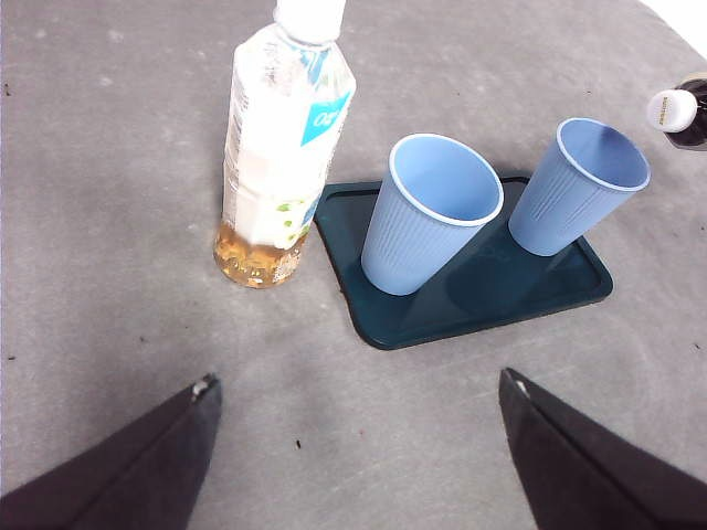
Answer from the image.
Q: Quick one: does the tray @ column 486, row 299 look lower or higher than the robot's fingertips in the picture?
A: higher
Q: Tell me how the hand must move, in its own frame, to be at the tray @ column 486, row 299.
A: right by 10.5 cm, down by 10.5 cm, forward by 28.4 cm
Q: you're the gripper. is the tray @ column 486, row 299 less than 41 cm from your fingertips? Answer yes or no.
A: yes
